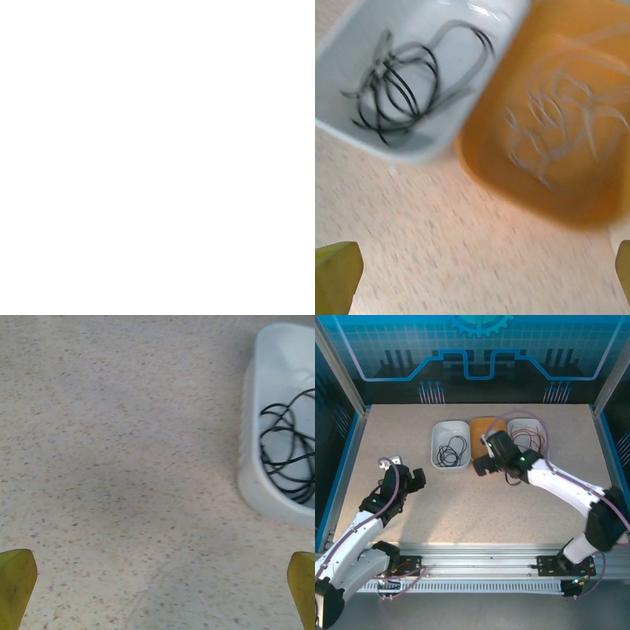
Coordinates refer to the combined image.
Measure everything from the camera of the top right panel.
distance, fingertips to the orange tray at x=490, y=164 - 18.7 cm
